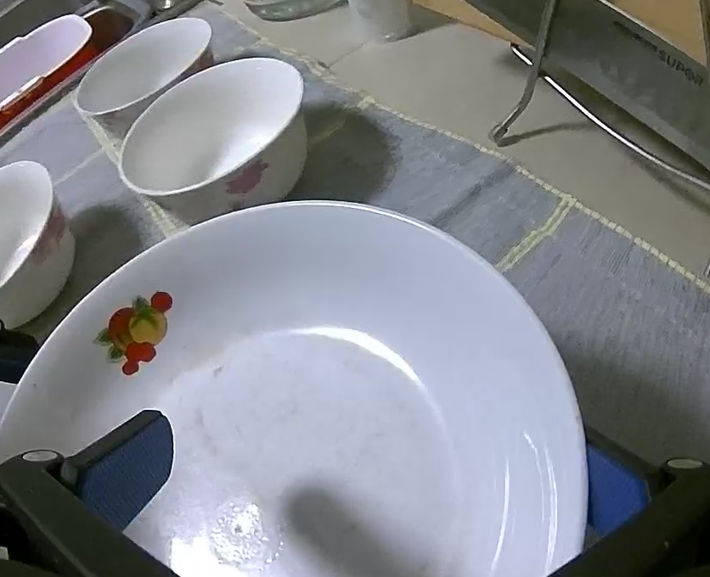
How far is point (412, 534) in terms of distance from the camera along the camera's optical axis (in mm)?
147

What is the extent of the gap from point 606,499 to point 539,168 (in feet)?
0.78

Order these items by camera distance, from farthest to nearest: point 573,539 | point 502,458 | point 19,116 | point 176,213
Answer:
point 19,116 → point 176,213 → point 502,458 → point 573,539

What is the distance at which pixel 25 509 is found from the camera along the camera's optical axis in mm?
74

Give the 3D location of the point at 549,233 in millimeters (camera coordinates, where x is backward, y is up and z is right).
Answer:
(-286, 25, 91)

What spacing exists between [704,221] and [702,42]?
92mm

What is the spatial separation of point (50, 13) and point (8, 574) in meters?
1.19

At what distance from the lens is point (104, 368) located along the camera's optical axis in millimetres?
190

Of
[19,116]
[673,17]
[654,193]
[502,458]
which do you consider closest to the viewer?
[502,458]

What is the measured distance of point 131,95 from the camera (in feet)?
1.44

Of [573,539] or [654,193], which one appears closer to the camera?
[573,539]

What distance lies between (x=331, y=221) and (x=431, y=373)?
2.02 inches

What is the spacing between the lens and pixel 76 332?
0.19m

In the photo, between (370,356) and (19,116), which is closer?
(370,356)

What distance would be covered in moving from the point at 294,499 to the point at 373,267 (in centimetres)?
6.7

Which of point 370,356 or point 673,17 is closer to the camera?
point 370,356

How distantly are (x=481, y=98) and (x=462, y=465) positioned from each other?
27.1 cm

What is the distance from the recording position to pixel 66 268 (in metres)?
0.35

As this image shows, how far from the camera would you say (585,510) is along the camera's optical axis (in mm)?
108

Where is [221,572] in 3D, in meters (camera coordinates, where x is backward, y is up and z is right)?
(-0.156, -0.077, -0.036)

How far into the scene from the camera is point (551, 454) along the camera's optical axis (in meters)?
0.12

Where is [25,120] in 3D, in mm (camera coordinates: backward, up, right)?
(-536, 161, -319)

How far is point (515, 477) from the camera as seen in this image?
0.432 feet
